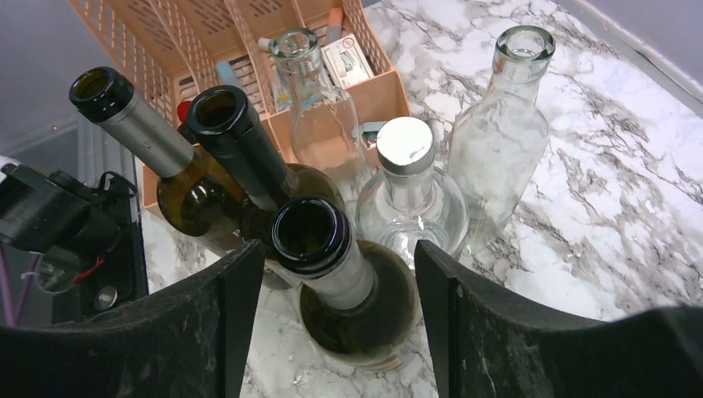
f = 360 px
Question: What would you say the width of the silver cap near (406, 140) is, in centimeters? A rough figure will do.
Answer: roughly 3 cm

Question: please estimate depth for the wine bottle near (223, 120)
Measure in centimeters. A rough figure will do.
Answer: That's 16 cm.

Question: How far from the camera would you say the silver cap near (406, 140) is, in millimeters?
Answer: Roughly 201 mm.

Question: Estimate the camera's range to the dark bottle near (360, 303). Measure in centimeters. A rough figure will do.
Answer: It's roughly 17 cm from the lens.

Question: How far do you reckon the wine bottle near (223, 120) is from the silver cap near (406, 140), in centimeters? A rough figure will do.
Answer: I'd say 10 cm.

